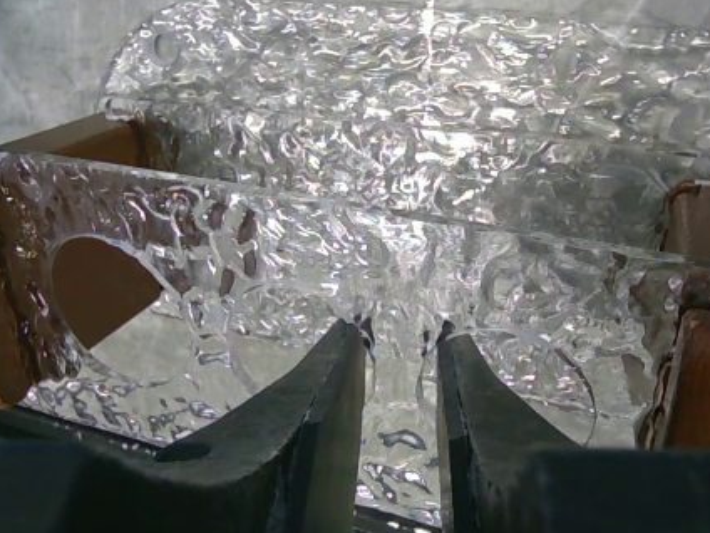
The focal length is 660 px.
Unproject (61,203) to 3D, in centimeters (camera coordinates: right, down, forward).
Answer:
(-6.5, -1.4, 15.4)

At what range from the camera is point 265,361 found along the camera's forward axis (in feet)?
0.522

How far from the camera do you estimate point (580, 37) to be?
0.158m

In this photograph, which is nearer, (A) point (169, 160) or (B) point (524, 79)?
(B) point (524, 79)

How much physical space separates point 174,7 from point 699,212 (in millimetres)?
157

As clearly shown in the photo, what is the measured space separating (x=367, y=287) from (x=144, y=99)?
0.121m

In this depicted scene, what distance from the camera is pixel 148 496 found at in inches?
1.33

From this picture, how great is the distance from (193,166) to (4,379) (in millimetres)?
84

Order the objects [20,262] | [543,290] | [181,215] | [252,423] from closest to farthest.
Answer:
[252,423]
[543,290]
[181,215]
[20,262]

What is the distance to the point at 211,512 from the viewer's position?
0.040 meters

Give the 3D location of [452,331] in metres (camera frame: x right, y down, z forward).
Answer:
(0.020, 0.013, 0.135)

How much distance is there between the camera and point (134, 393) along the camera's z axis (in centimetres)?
17.8

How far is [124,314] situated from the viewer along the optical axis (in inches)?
7.42

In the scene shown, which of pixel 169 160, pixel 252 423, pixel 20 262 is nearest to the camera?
pixel 252 423

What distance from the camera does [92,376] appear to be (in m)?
0.177

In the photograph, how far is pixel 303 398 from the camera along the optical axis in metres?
0.096

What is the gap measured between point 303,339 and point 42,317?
6.9cm

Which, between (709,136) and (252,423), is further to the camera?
(709,136)

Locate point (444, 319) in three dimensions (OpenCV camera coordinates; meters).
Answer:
(0.018, 0.011, 0.134)

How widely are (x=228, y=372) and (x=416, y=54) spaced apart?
9.6 centimetres

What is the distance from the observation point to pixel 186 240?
148mm

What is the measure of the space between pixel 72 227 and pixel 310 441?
0.100m

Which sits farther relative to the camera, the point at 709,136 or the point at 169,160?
the point at 169,160
